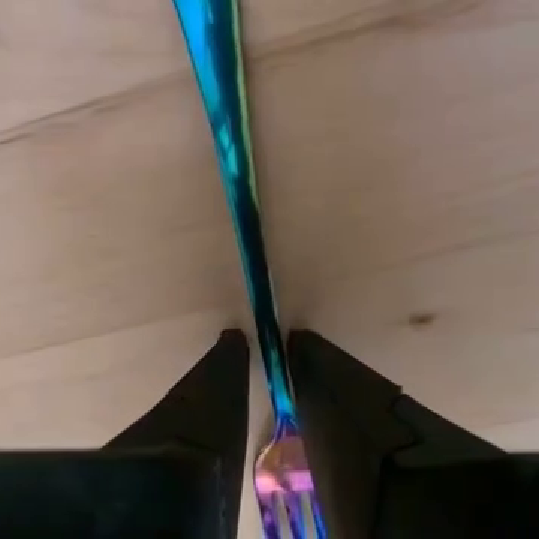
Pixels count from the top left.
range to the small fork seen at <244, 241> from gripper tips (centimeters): 4.0
